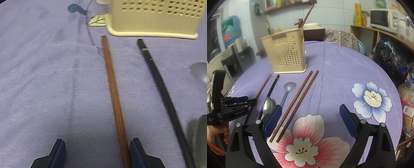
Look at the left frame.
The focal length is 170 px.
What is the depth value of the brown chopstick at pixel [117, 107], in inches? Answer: 5.8 in.
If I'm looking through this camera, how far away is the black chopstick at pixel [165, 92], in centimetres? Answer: 15.5 cm.
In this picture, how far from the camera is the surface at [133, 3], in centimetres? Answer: 18.7 cm.
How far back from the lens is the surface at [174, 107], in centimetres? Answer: 14.8 cm.
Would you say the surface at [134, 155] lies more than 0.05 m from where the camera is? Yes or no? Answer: Yes.
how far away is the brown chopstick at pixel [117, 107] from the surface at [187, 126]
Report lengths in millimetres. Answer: 64 mm.
